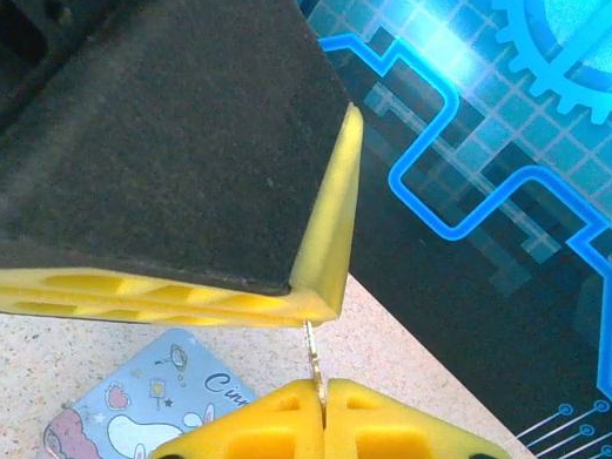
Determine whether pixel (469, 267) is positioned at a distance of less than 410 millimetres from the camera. Nope.
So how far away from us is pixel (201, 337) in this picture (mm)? About 469 millimetres.
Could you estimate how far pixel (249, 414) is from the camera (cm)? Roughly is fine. About 8 centimetres.
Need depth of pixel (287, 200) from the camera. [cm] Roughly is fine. About 6 centimetres.
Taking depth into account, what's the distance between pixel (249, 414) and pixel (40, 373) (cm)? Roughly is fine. About 36 centimetres.
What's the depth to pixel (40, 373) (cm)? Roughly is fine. About 36 centimetres.
